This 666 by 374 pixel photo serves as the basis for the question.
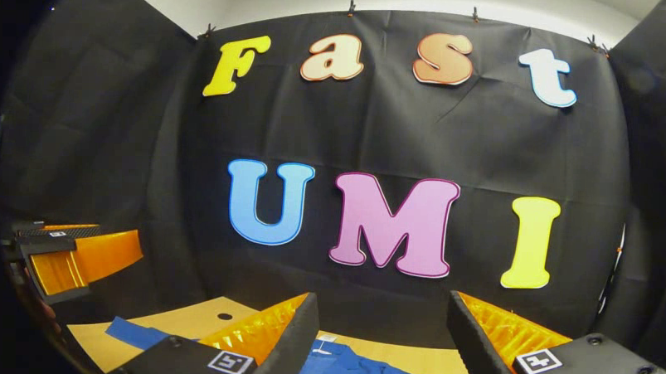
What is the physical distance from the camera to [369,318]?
0.71 meters

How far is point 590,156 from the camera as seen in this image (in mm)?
527

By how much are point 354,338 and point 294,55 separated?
1.15 metres

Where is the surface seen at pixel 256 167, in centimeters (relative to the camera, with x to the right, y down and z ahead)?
(-25.7, -7.1, 86.4)

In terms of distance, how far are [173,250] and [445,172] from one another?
104.4 cm

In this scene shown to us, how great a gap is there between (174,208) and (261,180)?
0.44 meters

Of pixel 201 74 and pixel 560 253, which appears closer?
pixel 560 253

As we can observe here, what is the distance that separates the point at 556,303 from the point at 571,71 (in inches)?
36.27

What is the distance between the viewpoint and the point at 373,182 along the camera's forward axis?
0.72m

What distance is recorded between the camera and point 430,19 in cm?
77.7

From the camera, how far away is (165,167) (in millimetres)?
928

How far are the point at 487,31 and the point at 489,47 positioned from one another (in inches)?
4.28

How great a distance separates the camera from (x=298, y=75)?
0.88 meters

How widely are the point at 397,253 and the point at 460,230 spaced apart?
0.18m

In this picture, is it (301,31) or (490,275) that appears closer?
(490,275)

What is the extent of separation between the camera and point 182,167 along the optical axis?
997 millimetres

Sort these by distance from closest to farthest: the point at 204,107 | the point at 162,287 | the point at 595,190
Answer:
the point at 595,190, the point at 162,287, the point at 204,107

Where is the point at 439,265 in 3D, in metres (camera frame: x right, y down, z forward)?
(0.278, 0.242, 0.637)

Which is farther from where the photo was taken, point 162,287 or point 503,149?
point 162,287

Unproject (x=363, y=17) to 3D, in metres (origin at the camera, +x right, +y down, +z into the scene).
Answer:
(0.091, -0.777, 0.862)

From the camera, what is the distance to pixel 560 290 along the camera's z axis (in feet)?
1.67

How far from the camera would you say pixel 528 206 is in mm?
581

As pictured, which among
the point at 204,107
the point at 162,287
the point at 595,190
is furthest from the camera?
the point at 204,107
